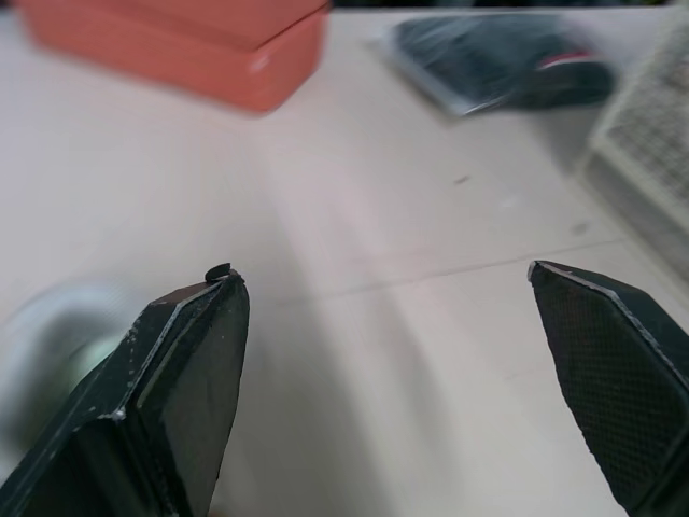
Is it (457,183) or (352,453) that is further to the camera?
(457,183)

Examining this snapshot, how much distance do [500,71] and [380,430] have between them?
305mm

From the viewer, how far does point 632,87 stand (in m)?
0.26

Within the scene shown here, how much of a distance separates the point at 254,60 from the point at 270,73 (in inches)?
0.53

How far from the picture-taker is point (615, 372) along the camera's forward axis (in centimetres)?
6.9

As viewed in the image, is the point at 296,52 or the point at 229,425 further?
the point at 296,52

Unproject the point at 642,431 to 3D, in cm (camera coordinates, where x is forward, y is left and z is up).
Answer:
(6.3, -4.5, -2.7)

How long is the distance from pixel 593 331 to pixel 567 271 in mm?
15

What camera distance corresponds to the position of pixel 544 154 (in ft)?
1.03

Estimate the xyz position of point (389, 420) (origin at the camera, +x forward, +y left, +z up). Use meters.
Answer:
(0.170, -0.017, -0.067)

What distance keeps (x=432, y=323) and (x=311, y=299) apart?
0.06m

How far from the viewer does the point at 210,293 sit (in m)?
0.08

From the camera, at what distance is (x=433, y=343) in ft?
0.64

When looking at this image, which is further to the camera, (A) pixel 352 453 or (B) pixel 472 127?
(B) pixel 472 127

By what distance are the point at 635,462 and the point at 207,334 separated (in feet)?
0.23

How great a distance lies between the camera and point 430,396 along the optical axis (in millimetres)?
178

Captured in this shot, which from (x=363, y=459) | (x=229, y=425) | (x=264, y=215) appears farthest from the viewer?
(x=264, y=215)

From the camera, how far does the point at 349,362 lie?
18.6 centimetres

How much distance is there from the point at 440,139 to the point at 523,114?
0.299 ft

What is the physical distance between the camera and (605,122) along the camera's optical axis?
0.916ft

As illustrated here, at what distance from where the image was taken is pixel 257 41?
282mm

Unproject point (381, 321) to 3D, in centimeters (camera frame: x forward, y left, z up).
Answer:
(20.3, -1.7, -3.2)

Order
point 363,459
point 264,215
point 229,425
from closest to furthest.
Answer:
1. point 229,425
2. point 363,459
3. point 264,215
